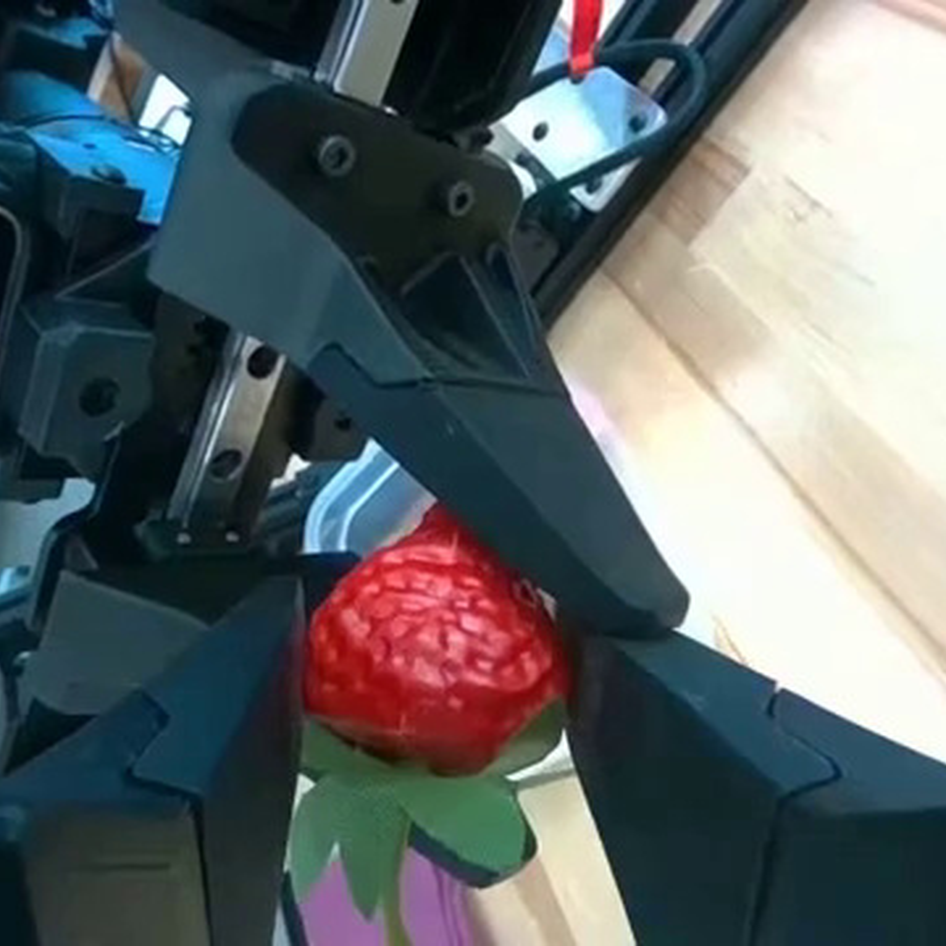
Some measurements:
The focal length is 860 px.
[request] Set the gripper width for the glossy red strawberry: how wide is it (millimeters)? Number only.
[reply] 25
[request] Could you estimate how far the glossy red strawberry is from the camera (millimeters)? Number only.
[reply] 86
